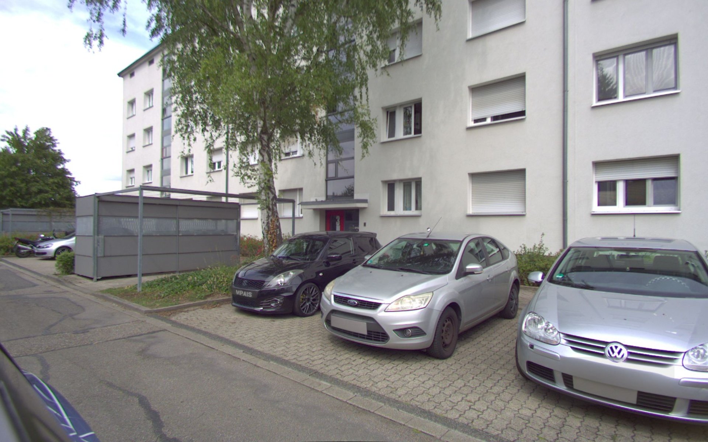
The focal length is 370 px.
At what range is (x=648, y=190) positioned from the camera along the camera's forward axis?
30.1 feet

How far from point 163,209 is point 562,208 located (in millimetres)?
11573

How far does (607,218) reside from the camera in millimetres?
9405

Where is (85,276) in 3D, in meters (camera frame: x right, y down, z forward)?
(-7.23, 1.51, 10.11)

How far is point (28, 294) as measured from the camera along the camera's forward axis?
27.5 feet

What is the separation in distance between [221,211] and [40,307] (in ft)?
20.3

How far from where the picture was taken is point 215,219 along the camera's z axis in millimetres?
12542

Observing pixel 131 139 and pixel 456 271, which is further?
pixel 131 139

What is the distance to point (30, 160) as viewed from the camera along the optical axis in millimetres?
24899

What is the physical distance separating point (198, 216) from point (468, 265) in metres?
9.75

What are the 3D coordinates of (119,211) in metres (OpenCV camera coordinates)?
(-6.44, -0.22, 10.33)

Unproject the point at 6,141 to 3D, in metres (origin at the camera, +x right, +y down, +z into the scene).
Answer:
(-22.84, -5.06, 24.54)

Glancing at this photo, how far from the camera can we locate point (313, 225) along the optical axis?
16218mm

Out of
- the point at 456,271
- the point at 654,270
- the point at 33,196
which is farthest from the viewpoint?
the point at 33,196

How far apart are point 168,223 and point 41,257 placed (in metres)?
9.96

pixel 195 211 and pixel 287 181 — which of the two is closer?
pixel 195 211

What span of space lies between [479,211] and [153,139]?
24637 millimetres

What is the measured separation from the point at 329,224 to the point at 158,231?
23.0 ft

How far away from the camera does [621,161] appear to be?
946cm

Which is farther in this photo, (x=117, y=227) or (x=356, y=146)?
(x=356, y=146)

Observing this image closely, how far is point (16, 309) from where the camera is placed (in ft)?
21.6

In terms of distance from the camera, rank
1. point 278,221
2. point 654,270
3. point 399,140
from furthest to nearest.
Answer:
point 399,140 > point 278,221 > point 654,270

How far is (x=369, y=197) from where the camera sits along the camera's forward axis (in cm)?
1427
